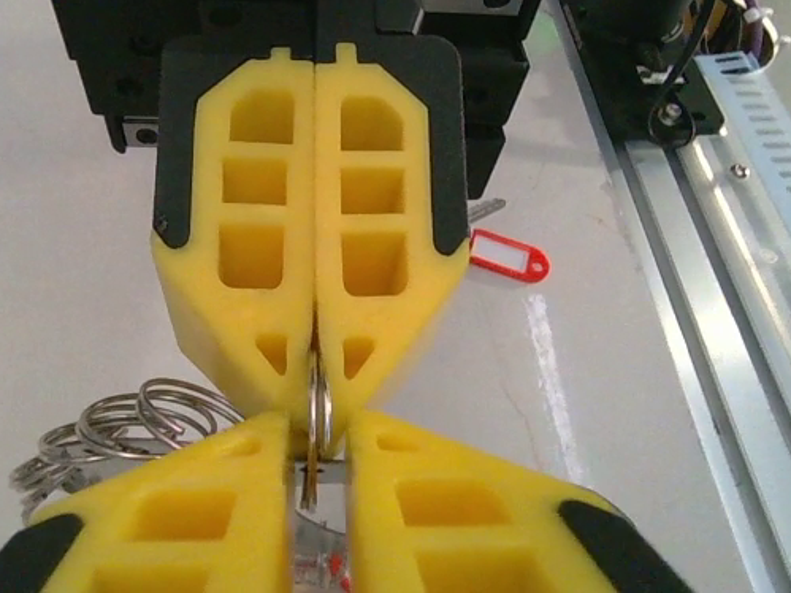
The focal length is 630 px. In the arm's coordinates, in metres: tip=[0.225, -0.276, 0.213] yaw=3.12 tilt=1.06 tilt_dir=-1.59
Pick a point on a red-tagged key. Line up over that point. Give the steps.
Red-tagged key: pixel (495, 252)
Going straight down, the gripper lands at: (329, 569)
Offset right in the picture ≈ 0.093 m
Offset up in the picture ≈ 0.149 m
Picture right, in the arm's axes = (cos(yaw), sin(yaw)) = (cos(3.12), sin(3.12)) = (-1.000, 0.022)
Picture up, in the arm's axes = (-sin(yaw), cos(yaw)) = (-0.022, -1.000)
Move = offset right * picture right + offset up * picture up = 0.093 * (-1.000, 0.022) + 0.149 * (-0.022, -1.000) = (-0.096, -0.147) m
Target = tip + move = (0.225, -0.276) + (-0.096, -0.147) = (0.129, -0.423) m
Distance to move = sqrt((-0.096)^2 + (-0.147)^2) = 0.176 m
Lined up before the move (within 0.02 m)? 0.176 >= 0.02, so no
